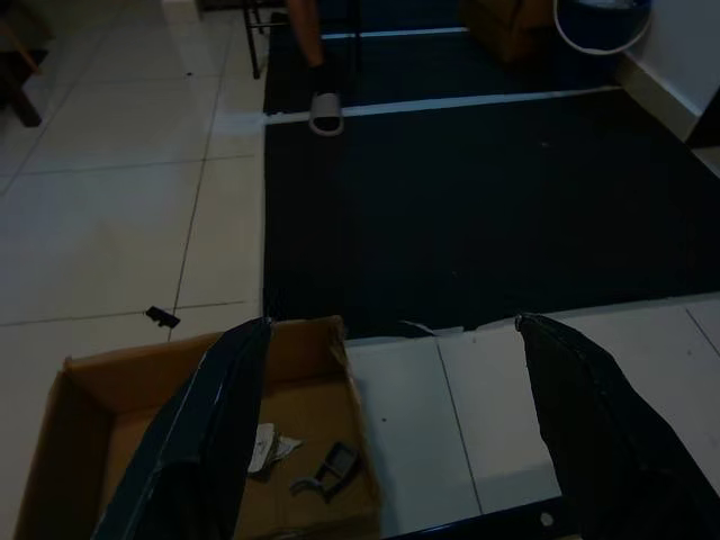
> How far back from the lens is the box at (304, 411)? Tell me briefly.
Estimated at 821 millimetres.
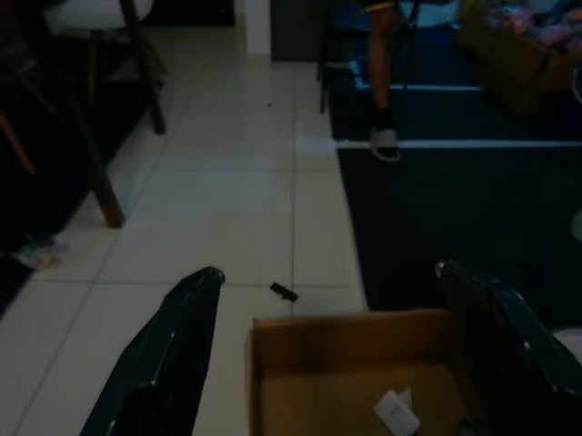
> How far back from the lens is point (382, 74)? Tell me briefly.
Estimated at 1366 millimetres.
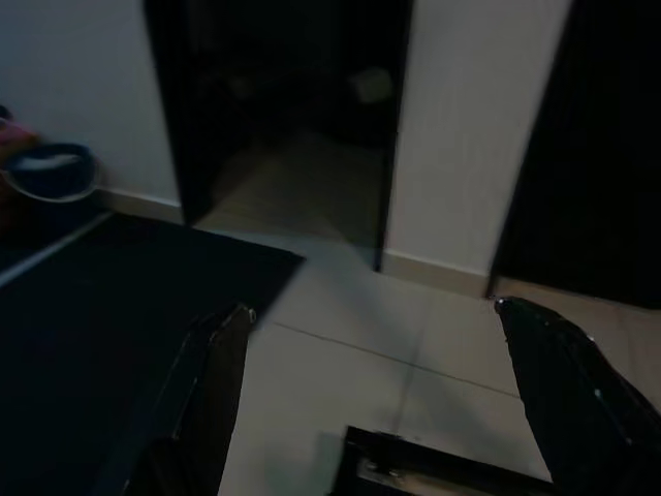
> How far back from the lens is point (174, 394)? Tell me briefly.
Estimated at 69 millimetres.
